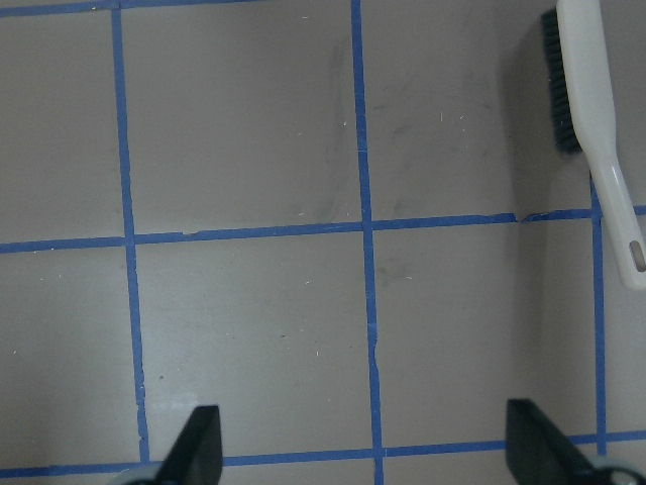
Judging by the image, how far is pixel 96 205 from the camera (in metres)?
0.479

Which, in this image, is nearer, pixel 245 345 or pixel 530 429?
pixel 530 429

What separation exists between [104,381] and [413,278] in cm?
33.7

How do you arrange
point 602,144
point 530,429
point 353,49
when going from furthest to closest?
point 353,49, point 602,144, point 530,429

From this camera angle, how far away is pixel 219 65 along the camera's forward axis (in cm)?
47.5

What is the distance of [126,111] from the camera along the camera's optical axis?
47.5cm

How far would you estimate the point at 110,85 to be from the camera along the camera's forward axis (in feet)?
1.555

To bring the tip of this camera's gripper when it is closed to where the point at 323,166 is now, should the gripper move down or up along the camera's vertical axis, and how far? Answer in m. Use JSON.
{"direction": "up", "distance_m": 0.136}

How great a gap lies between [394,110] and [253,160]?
152mm

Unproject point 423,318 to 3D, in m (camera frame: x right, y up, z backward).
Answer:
(0.102, -0.079, -0.488)

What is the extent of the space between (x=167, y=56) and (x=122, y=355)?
30.9cm

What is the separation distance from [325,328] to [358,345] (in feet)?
0.127

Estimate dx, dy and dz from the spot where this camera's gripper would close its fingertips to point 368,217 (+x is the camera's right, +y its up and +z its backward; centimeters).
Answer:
(3.3, 8.3, -32.3)

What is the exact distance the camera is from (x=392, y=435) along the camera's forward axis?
492 mm

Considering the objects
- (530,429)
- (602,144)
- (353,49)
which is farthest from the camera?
(353,49)

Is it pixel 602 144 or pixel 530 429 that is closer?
pixel 530 429

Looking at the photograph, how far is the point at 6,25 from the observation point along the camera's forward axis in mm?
470

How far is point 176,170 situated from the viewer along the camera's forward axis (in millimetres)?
478

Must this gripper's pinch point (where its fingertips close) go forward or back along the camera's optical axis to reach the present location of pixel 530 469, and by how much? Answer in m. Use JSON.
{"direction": "back", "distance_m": 0.032}

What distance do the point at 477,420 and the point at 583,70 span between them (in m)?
0.360

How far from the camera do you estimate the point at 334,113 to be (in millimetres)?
478

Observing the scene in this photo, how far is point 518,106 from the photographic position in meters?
0.480

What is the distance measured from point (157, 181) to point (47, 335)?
0.645 feet

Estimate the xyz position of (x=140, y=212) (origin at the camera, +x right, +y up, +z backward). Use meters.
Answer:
(-0.188, 0.030, -0.479)

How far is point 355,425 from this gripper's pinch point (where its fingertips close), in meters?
0.358

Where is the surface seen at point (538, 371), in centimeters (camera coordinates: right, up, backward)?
(22.4, -13.5, -49.2)

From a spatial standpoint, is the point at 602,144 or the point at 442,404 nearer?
the point at 602,144
